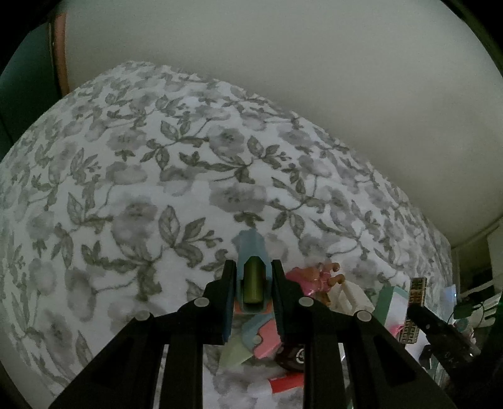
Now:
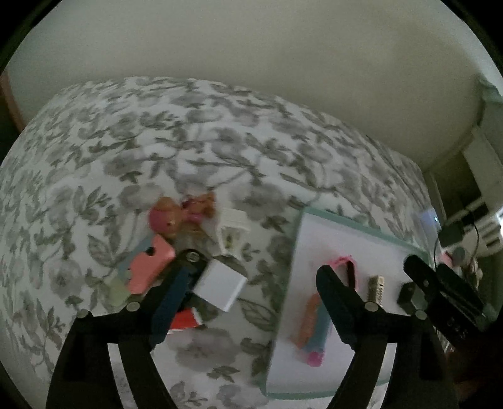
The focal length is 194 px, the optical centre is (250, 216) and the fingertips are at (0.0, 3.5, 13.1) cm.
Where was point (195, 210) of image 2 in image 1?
[331, 282]
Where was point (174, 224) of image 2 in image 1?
[315, 294]
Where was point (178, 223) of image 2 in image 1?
[316, 292]
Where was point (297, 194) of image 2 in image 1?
[384, 270]
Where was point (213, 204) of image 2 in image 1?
[343, 279]
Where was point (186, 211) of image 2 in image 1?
[323, 282]
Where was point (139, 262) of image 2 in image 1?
[268, 330]
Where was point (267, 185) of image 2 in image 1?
[370, 260]
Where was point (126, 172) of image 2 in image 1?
[242, 211]
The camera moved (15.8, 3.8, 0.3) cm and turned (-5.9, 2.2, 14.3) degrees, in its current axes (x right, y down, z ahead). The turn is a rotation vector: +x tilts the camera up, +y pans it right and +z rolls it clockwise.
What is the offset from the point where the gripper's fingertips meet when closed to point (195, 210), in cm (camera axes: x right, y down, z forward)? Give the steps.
Match in image 1: (331, 282)
Lens distortion: too large to triangulate
Depth ≈ 20.6 cm
Right of the camera ≈ -6.1 cm
Down from the camera ≈ -0.7 cm
Offset = (right, down, depth) - fingertips = (-6.1, -0.7, 20.6) - (0.0, 3.5, 13.1) = (-6.1, -4.2, 7.5) cm
Between the fingers? no
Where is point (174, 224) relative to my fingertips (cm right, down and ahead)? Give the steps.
Match in image 1: (315, 294)
Lens distortion: too large to triangulate
Depth ≈ 19.6 cm
Right of the camera ≈ -8.1 cm
Down from the camera ≈ 0.9 cm
Offset = (right, down, depth) - fingertips = (-8.1, 0.9, 19.6) - (0.0, 3.5, 13.1) = (-8.1, -2.6, 6.5) cm
Between the fingers? no
